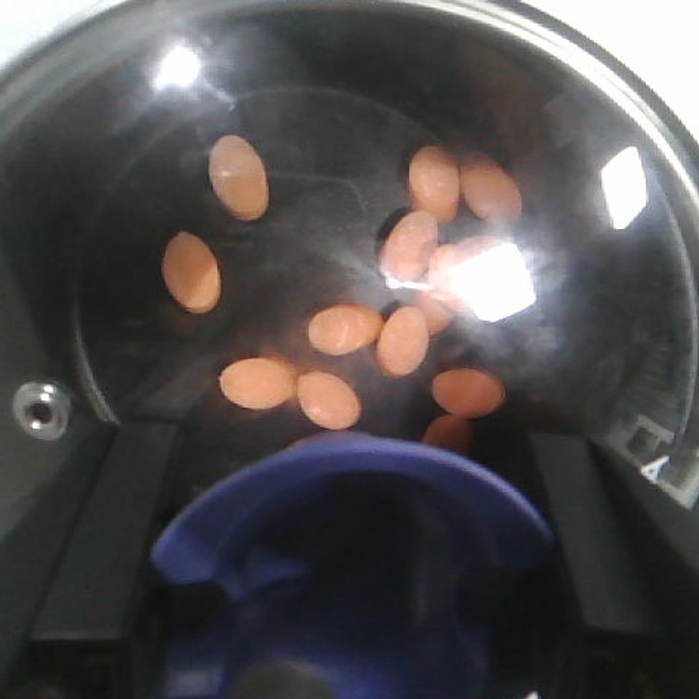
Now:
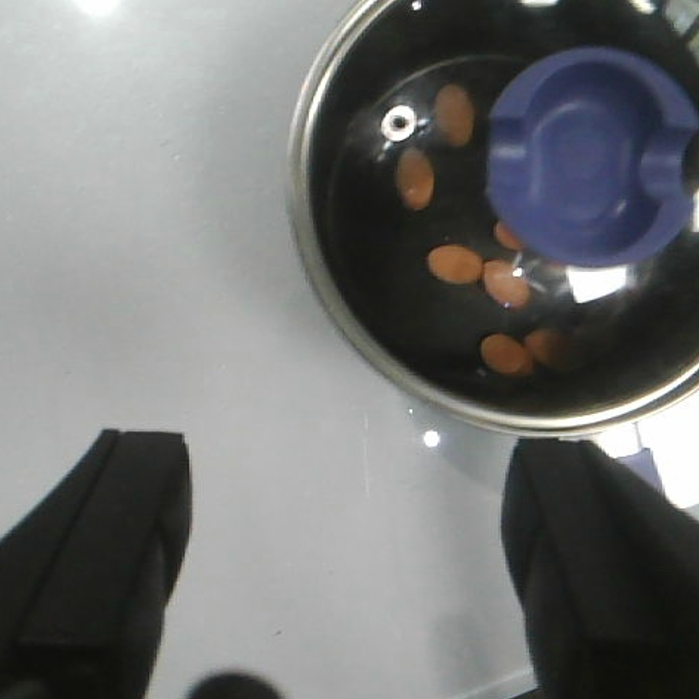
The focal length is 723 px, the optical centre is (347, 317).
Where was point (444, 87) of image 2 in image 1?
[212, 137]
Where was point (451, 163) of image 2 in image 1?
[236, 241]
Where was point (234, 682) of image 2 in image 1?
out of view
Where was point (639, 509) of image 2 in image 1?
on the gripper
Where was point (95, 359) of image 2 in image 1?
out of view
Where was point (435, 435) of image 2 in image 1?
hidden
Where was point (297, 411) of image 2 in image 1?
hidden
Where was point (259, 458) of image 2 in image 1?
hidden
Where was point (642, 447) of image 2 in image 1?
hidden
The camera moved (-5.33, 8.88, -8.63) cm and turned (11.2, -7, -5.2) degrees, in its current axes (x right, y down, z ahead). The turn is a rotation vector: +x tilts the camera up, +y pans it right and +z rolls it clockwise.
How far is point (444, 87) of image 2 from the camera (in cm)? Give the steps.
Same point in image 1: (212, 137)
Lens distortion: small
With the camera's turn undone = (212, 137) rotated by (-11.2, 7, 5.2) degrees = (314, 276)
Shift in y = 276 - 87 = 189 px
Pixels from centre = 276 - 317 = -41 px
Depth = (focal length * move down - pixels from centre * move ahead) / shift = (723 * 8.88 - (-41) * (-8.63)) / 189 = (6420.24 - 353.83) / 189 = 6066.41 / 189 = 32.1 cm
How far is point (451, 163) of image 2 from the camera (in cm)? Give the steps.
Same point in image 1: (236, 241)
Lens distortion: small
With the camera's turn undone = (236, 241) rotated by (-11.2, 7, 5.2) degrees = (326, 377)
Shift in y = 377 - 163 = 214 px
Pixels from centre = 377 - 317 = 60 px
Depth = (focal length * move down - pixels from centre * move ahead) / shift = (723 * 8.88 - 60 * (-8.63)) / 214 = (6420.24 - (-517.8)) / 214 = 6938.04 / 214 = 32.4 cm
